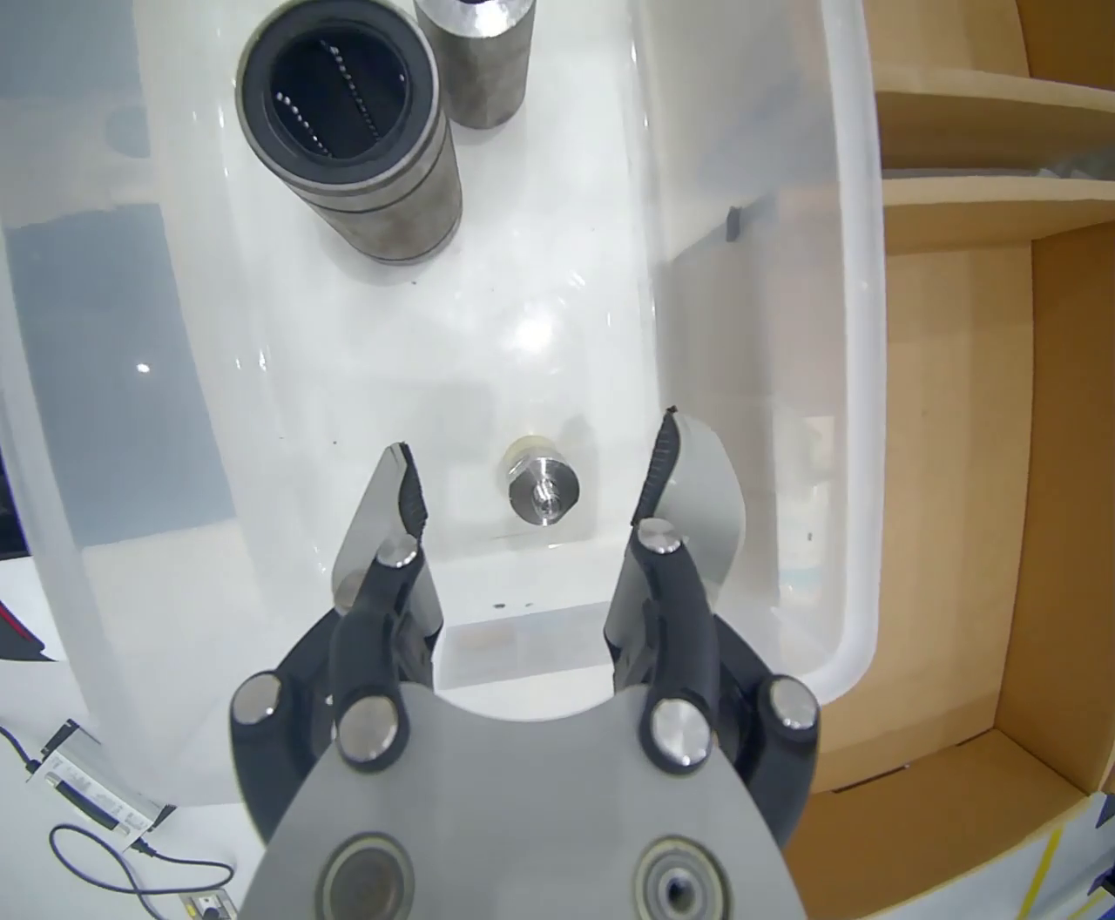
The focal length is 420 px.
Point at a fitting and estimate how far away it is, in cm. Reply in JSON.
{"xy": [542, 490], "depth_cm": 14.5}
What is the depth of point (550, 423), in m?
0.185
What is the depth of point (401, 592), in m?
0.079
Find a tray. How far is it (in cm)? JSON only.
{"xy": [749, 261], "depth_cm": 12.2}
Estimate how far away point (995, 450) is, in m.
0.208
